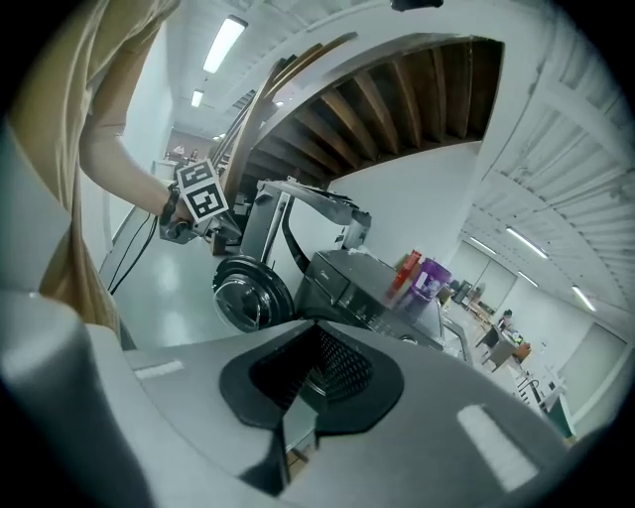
| the surface at 303,305 depth value | 66.8 cm |
| the surface at 437,339 depth value | 35.3 cm |
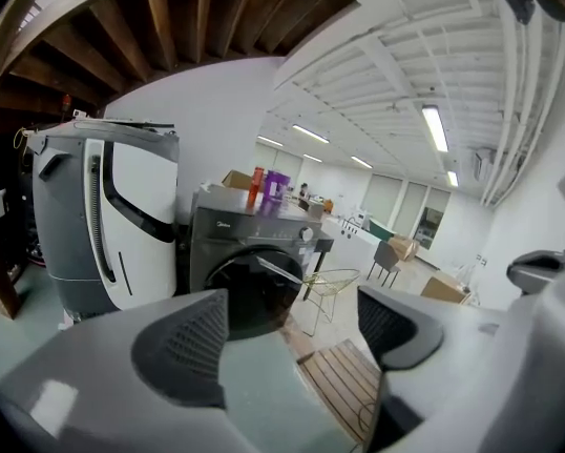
| the surface at 380,201 depth value | 513.2 cm |
| the surface at 359,125 depth value | 267.7 cm |
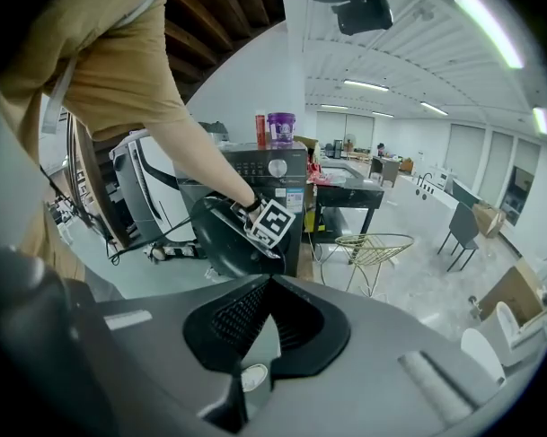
| the surface at 207,233 depth value | 67.9 cm |
| the surface at 308,96 depth value | 366.5 cm |
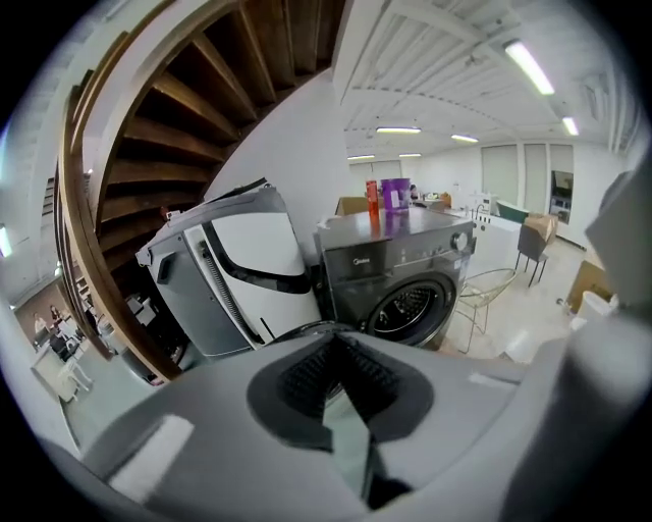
| the surface at 359,133 depth value | 324.9 cm |
| the surface at 257,128 depth value | 120.5 cm |
